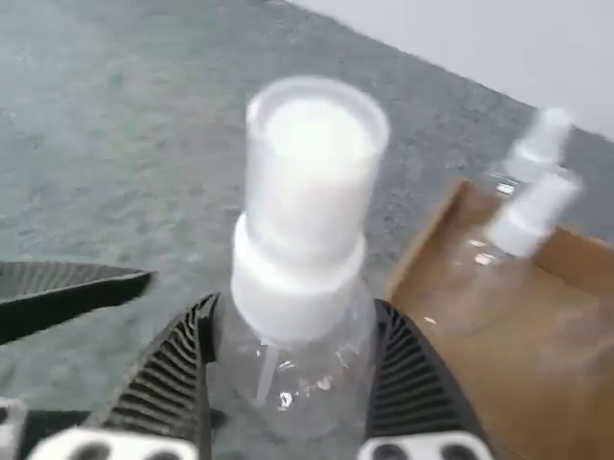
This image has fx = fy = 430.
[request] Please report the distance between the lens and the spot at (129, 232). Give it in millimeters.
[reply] 341mm
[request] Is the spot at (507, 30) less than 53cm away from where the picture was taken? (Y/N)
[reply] Y
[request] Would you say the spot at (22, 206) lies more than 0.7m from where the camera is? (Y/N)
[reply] N
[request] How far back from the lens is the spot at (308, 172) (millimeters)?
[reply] 62mm
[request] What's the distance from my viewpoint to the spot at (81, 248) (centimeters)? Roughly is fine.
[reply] 33cm
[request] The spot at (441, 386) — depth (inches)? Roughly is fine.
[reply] 4in
